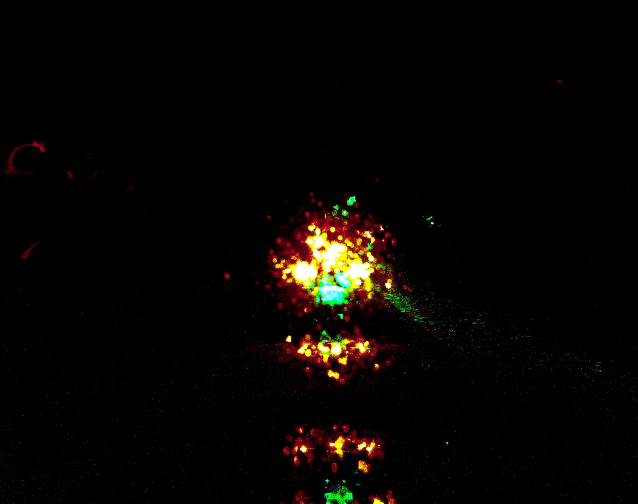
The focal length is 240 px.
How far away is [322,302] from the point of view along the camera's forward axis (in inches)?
226

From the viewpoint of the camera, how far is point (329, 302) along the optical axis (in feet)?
19.0

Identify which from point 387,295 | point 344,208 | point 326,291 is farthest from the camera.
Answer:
point 344,208

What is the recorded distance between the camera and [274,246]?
170 feet

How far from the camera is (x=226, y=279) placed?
12.8m

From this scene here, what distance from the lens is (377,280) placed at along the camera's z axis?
10.5m

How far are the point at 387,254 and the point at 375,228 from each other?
11510 millimetres

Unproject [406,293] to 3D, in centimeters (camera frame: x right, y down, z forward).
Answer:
(256, 131, 741)

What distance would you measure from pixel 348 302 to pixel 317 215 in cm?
4648

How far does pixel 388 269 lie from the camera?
46.2ft

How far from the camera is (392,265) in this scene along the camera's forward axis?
43.6 ft

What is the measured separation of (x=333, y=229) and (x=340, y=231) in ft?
5.27

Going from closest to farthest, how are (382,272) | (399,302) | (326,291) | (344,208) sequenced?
(326,291)
(399,302)
(382,272)
(344,208)

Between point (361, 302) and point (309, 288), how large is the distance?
1.31 meters

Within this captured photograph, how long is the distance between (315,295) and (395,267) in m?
7.92

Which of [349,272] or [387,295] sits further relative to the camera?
[387,295]

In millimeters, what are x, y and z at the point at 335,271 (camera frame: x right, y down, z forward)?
(305, 494, 5821)

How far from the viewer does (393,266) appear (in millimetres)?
12896

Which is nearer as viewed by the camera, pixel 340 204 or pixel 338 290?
pixel 338 290

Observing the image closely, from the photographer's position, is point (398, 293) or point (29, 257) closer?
point (398, 293)

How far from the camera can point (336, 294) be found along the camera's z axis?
18.8 ft

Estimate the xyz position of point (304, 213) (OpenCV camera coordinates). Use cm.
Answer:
(-412, -803, 5195)

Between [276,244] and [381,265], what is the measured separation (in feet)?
126
